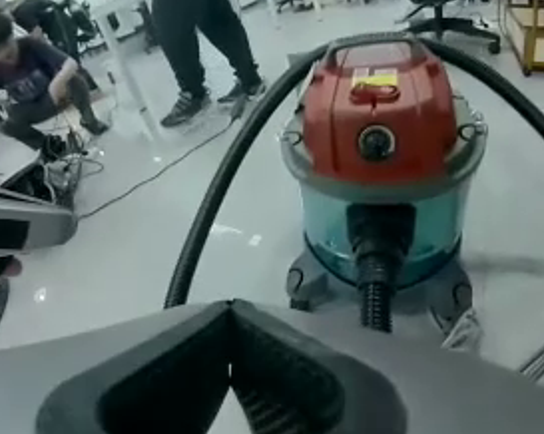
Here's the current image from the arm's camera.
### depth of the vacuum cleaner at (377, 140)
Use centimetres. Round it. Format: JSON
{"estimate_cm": 34}

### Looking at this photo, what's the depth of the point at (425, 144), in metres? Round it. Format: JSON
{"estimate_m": 0.34}

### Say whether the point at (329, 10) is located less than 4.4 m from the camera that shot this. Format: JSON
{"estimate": true}

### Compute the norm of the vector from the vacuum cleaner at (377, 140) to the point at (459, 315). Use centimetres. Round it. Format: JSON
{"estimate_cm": 35}

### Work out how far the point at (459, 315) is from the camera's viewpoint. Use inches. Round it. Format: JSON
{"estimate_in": 19}

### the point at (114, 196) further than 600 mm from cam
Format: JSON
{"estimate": true}

